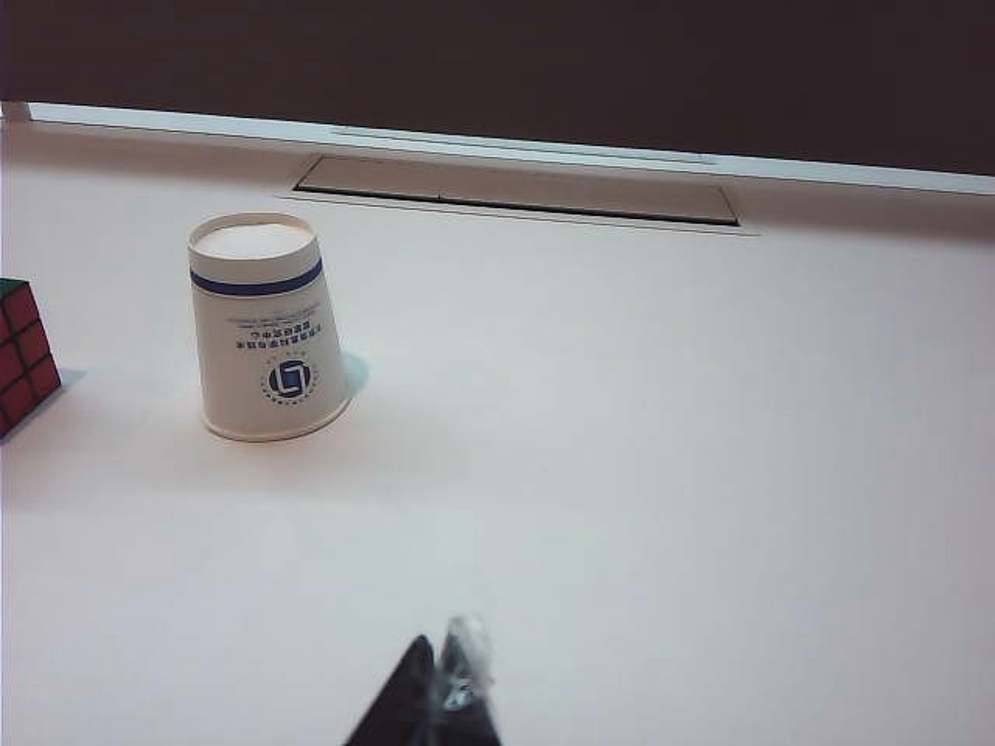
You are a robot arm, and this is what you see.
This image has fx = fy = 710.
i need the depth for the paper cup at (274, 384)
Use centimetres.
31.6

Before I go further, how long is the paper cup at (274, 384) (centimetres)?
10.4

